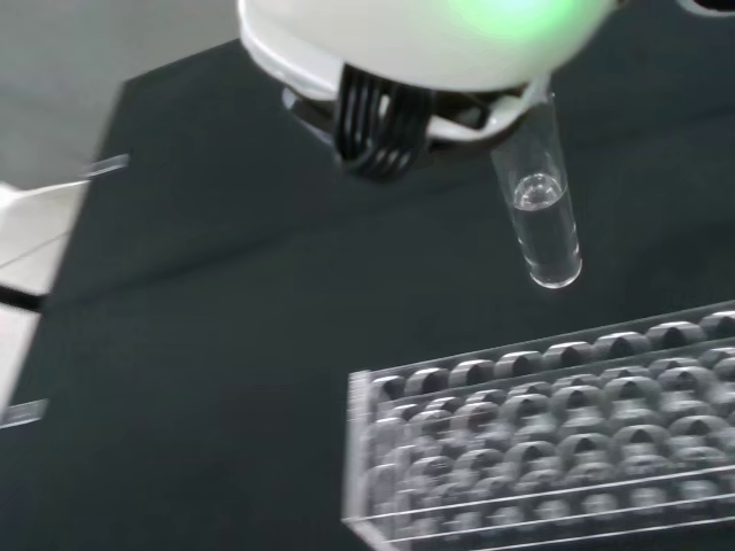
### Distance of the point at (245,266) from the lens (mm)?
around 574 mm

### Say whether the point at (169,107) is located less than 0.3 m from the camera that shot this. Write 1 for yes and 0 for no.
0

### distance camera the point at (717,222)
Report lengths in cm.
around 44.3 cm

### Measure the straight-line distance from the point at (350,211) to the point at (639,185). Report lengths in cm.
around 21.7 cm

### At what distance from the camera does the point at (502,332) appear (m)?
around 0.452 m

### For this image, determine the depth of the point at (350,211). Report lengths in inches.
around 22.3 in

